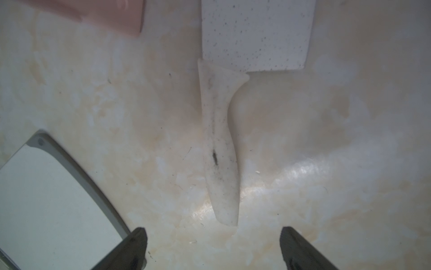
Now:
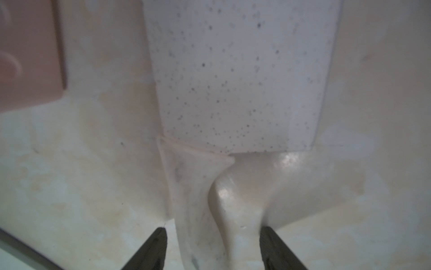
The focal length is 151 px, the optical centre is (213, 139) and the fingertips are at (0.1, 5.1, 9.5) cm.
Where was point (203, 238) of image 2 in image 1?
[222, 138]
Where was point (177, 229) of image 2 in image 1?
[204, 130]
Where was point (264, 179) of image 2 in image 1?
[270, 105]
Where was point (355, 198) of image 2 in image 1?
[342, 121]
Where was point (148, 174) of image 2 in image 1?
[184, 100]
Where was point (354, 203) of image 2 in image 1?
[342, 127]
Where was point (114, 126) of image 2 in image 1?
[167, 61]
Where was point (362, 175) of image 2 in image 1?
[346, 100]
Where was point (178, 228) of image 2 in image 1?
[205, 128]
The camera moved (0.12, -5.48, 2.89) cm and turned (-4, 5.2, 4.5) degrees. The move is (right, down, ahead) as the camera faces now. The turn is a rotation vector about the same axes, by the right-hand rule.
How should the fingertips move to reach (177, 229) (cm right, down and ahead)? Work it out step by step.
Match in image 1: (204, 130)
Lens distortion: small
Corrected for the turn = (204, 130) rotated by (4, -5.2, -4.5) degrees = (189, 121)
Disparity in y = 121 - 229 = -108 px
Pixels from centre = 121 - 139 = -18 px
Depth = (focal length · move down - pixels from centre · move ahead) / disparity = (151 · (-5.48) - (-18) · 2.89) / (-108) = (-827.48 - (-52.02)) / (-108) = -775.46 / (-108) = 7.2 cm
Right of the camera ≈ -1.7 cm
Down from the camera ≈ 4.0 cm
From the fingertips = (right, down, depth) - fingertips = (-1.7, 4.0, 7.2) - (0.1, 5.1, 9.5) = (-1.8, -1.1, -2.3) cm
Would closing now pinch that exact spot? no
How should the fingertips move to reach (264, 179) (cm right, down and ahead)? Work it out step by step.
Match in image 1: (270, 105)
Lens distortion: small
Corrected for the turn = (270, 105) rotated by (4, -5.2, -4.5) degrees = (253, 91)
Disparity in y = 91 - 179 = -88 px
Pixels from centre = 91 - 139 = -48 px
Depth = (focal length · move down - pixels from centre · move ahead) / disparity = (151 · (-5.48) - (-48) · 2.89) / (-88) = (-827.48 - (-138.72)) / (-88) = -688.76 / (-88) = 7.8 cm
Right of the camera ≈ 2.7 cm
Down from the camera ≈ 1.9 cm
From the fingertips = (right, down, depth) - fingertips = (2.7, 1.9, 7.8) - (0.1, 5.1, 9.5) = (2.6, -3.2, -1.7) cm
Would closing now pinch that exact spot? no
